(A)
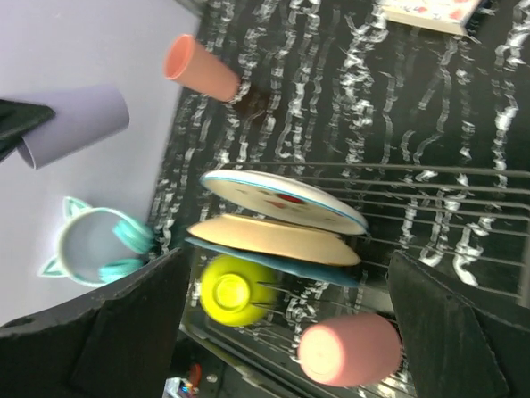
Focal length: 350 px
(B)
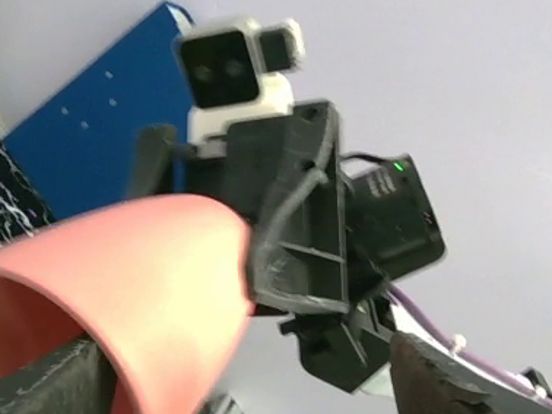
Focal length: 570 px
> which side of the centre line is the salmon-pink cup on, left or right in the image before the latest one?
right
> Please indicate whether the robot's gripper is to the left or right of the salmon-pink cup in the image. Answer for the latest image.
right
